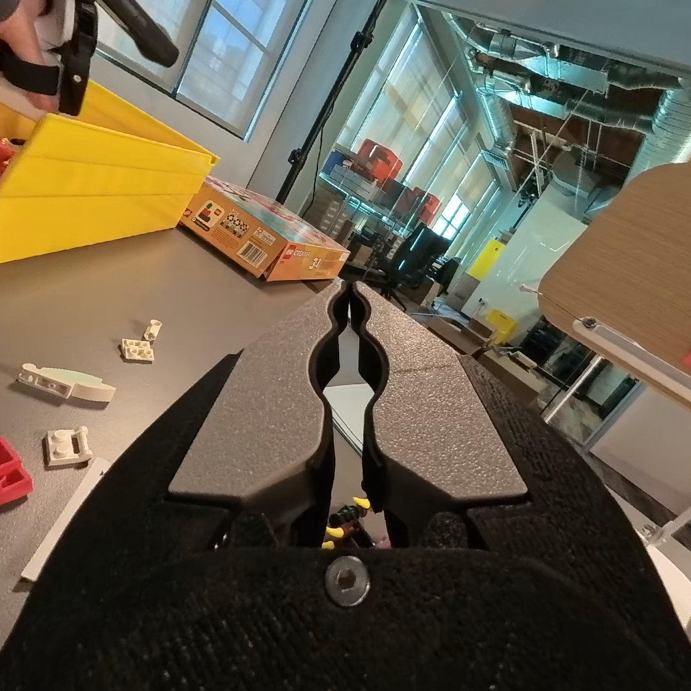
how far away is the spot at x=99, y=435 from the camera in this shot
Somewhere near 17.9 cm.
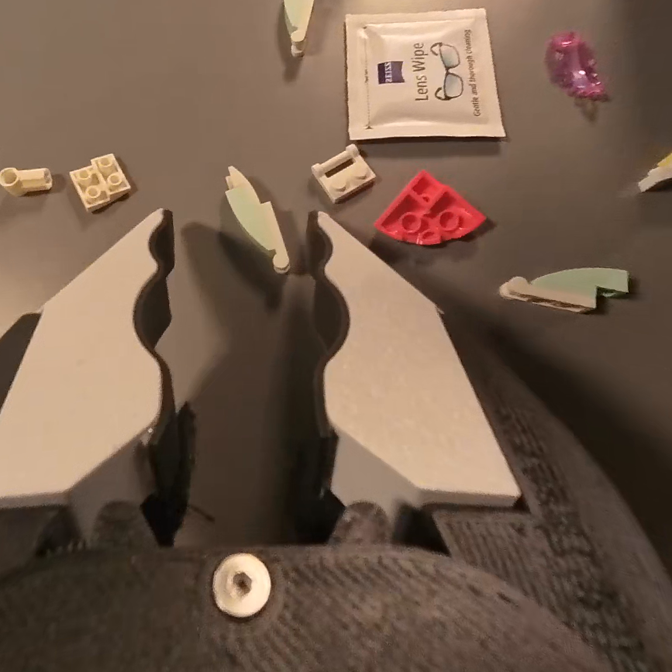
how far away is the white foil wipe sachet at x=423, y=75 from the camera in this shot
Somewhere near 16.1 cm.
